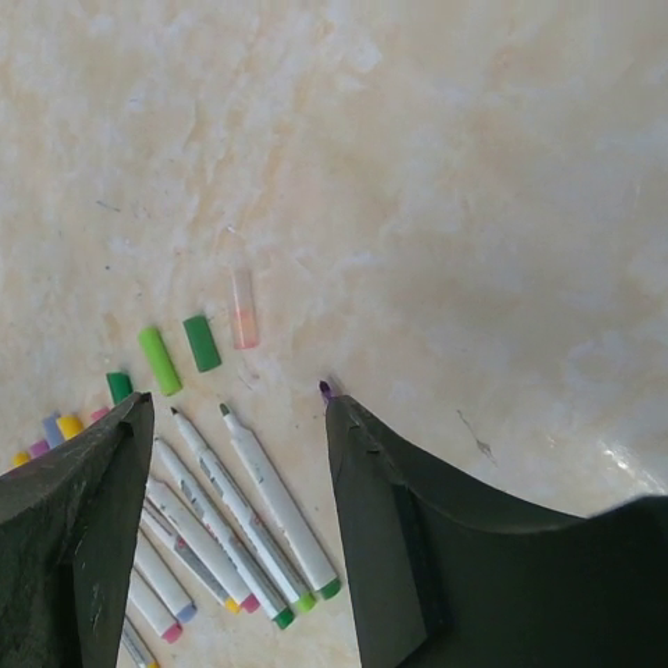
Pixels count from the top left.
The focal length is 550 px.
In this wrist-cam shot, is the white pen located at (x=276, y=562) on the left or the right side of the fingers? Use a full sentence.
Compared with the jaws, the white pen located at (x=276, y=562) is off to the right.
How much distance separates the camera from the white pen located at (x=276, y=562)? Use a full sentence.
The distance between the lens and the white pen located at (x=276, y=562) is 28.6 cm.
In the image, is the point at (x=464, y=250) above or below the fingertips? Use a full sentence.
In the image, the point at (x=464, y=250) is above the fingertips.
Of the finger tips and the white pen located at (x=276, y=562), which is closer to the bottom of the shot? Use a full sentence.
The white pen located at (x=276, y=562) is closer to the bottom edge than the finger tips.
